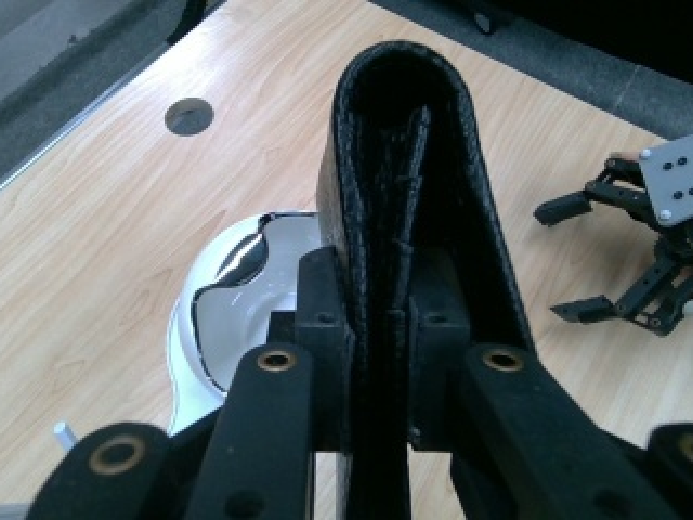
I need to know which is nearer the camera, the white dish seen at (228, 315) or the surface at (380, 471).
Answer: the surface at (380, 471)
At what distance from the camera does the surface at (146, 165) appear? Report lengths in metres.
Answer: 0.430 metres
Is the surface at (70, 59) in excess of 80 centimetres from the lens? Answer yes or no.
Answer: yes
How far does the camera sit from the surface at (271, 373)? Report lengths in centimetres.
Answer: 6.8 centimetres
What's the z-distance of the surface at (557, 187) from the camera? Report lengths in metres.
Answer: 0.445 metres
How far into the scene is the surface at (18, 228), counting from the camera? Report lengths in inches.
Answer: 15.6 inches
